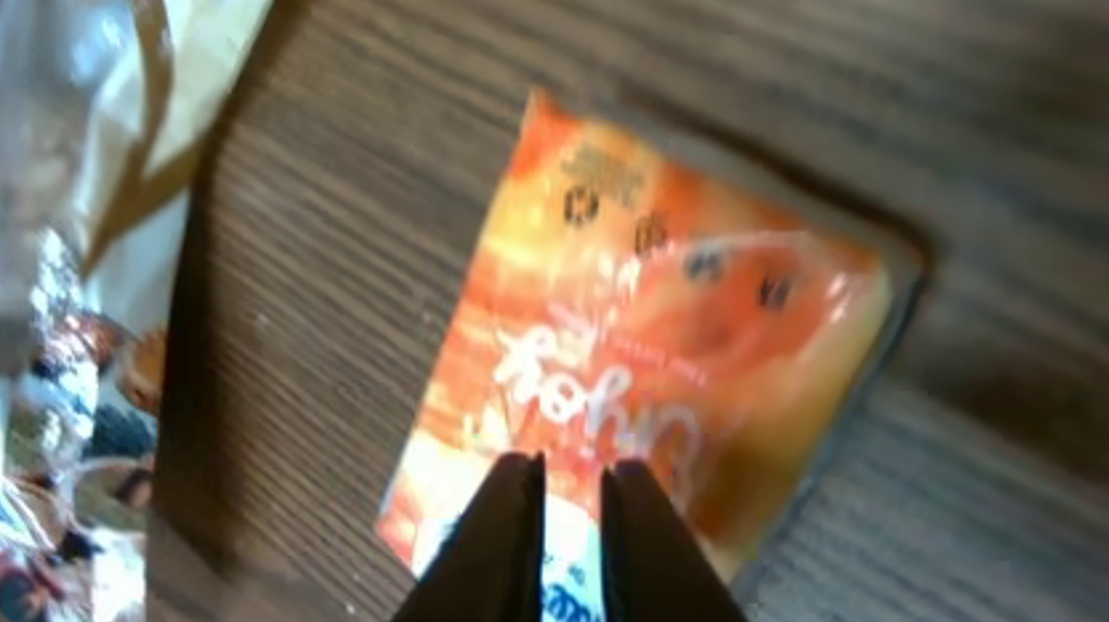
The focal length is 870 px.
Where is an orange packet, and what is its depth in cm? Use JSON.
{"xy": [684, 304], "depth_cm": 9.9}
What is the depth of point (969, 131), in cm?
11.0
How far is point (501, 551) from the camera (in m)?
0.070
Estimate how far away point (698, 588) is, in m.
0.064
